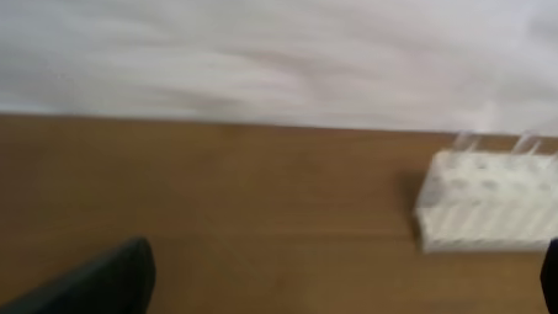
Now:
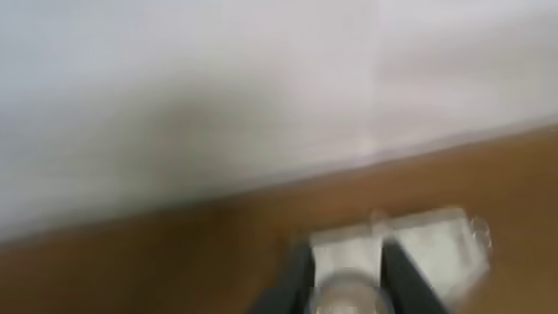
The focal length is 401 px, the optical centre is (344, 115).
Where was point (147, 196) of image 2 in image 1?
[288, 112]
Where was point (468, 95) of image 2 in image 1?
out of view
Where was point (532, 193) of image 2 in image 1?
out of view
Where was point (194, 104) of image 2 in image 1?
[374, 15]
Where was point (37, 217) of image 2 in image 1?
[192, 106]
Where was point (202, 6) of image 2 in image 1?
out of view
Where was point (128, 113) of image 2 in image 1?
[320, 9]
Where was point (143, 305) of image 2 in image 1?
[279, 195]
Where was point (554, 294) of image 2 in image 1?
out of view
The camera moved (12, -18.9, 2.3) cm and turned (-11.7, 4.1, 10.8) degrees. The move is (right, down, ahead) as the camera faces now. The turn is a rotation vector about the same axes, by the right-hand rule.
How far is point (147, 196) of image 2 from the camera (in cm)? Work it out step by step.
Same point in image 1: (288, 112)
Lens distortion: small
Without the rotation = (288, 112) rotated by (11.7, -4.1, -10.8) degrees = (250, 43)
Shift in y = 43 - 196 = -153 px
Pixels from centre = 43 - 115 = -72 px
Depth = (focal length · move down - pixels from centre · move ahead) / shift = (401 · (-18.9) - (-72) · 2.3) / (-153) = (-7578.9 - (-165.6)) / (-153) = -7413.3 / (-153) = 48.5 cm
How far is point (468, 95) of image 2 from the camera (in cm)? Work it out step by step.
Same point in image 1: out of view, so can't triangulate
Estimated depth ≈ 50.0 cm
